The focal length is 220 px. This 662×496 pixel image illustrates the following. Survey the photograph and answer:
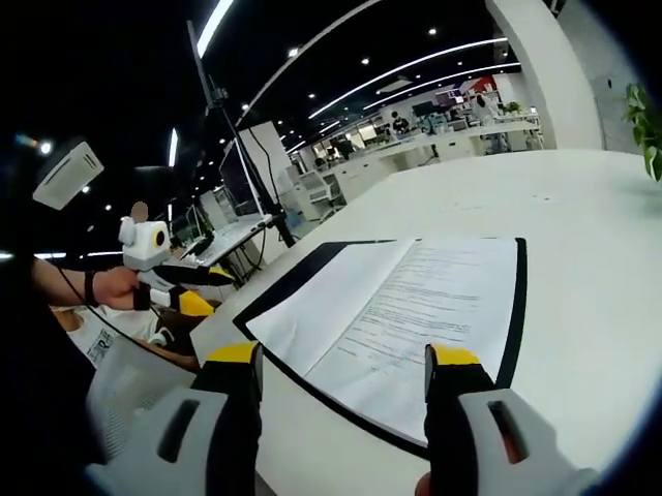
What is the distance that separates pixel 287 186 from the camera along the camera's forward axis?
3.902 meters

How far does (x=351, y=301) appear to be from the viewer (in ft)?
1.045

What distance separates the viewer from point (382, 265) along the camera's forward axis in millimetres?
368

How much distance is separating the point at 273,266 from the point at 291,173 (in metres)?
3.556

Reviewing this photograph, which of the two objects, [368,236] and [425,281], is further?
[368,236]

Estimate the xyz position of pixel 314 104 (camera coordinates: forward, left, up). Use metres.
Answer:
(4.597, 0.622, 3.755)

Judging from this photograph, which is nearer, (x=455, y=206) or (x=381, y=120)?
(x=455, y=206)

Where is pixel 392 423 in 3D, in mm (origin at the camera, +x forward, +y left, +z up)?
(133, -43, -137)

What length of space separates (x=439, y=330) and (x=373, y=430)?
12.1 cm

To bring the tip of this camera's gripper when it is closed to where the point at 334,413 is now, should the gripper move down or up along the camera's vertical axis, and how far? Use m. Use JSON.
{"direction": "down", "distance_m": 0.097}

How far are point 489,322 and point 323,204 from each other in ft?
11.270

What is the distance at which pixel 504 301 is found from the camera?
187mm

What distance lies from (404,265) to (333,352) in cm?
17.6

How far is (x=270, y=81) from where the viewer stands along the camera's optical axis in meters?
2.597

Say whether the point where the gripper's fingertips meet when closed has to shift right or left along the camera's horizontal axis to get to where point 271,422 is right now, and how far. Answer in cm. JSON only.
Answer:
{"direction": "left", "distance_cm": 8.0}

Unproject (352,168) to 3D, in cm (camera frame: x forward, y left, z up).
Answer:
(273.8, -16.7, 111.1)

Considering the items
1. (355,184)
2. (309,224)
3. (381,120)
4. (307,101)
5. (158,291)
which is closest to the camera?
(158,291)

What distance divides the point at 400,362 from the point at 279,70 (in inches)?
148.45

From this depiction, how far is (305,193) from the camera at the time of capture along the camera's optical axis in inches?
138.12

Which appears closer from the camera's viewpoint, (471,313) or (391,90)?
(471,313)

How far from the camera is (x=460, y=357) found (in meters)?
0.083

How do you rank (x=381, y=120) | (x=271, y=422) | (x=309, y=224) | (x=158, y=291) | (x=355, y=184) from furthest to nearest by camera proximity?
(x=381, y=120), (x=309, y=224), (x=355, y=184), (x=158, y=291), (x=271, y=422)

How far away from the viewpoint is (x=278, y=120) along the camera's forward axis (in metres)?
4.644

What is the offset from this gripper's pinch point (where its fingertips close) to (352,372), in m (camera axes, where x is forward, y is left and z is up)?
(0.077, -0.009, -0.062)

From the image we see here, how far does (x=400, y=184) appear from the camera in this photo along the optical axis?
2.773ft

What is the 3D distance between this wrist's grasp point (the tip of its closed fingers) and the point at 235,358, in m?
0.068

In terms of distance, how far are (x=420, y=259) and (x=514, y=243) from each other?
0.158m
